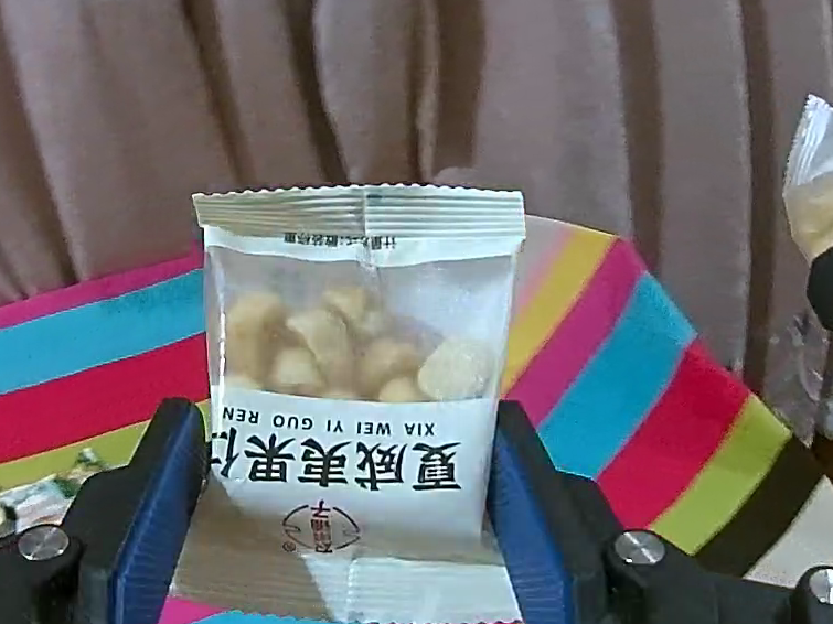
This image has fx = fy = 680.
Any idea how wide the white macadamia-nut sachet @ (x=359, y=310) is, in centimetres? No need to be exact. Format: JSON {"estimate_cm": 5}
